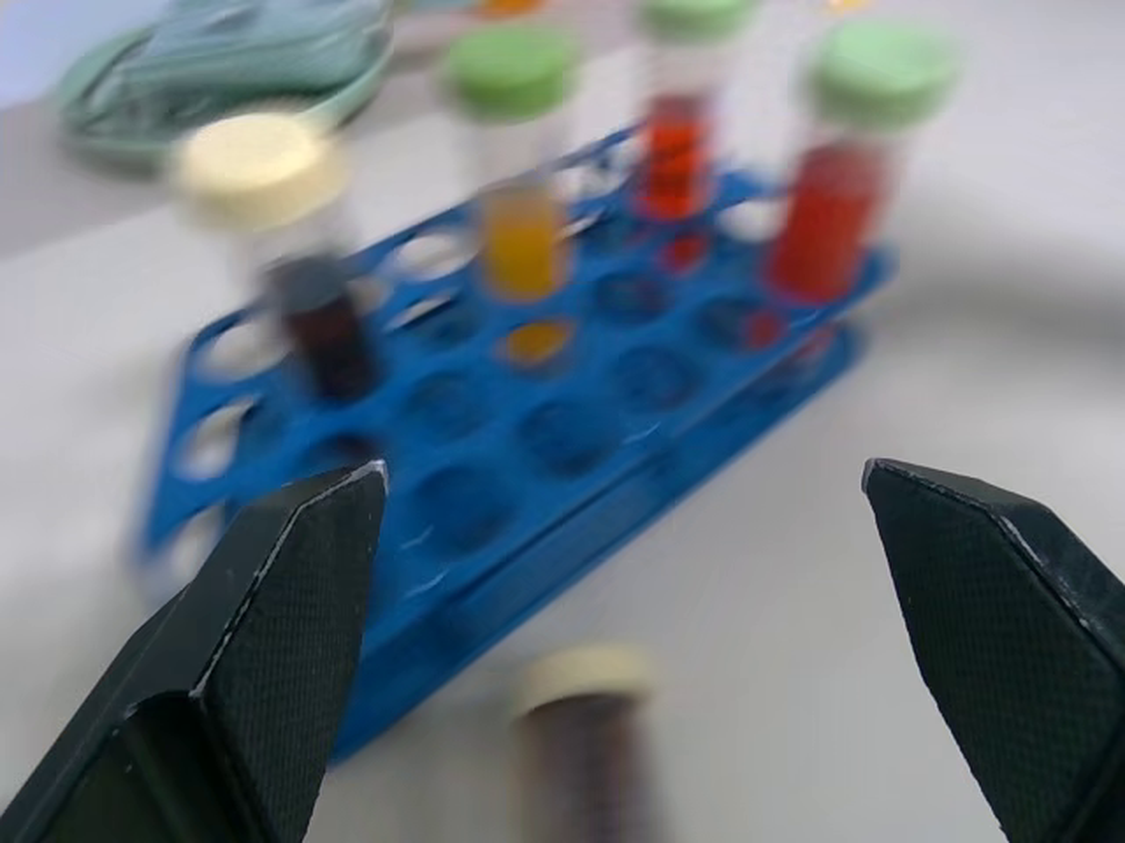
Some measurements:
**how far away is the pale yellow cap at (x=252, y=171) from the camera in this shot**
15.5 centimeters.

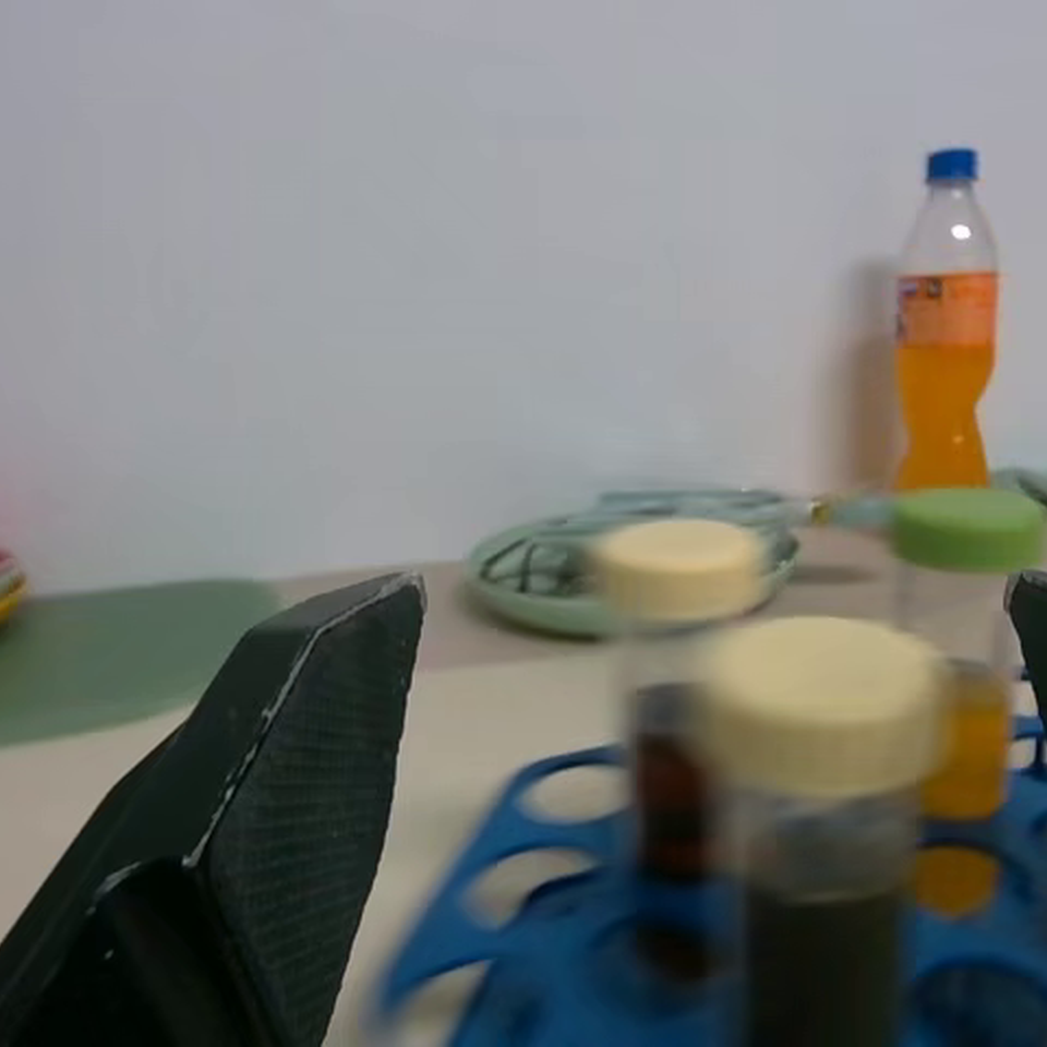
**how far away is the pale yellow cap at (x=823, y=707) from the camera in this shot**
11.8 centimeters.

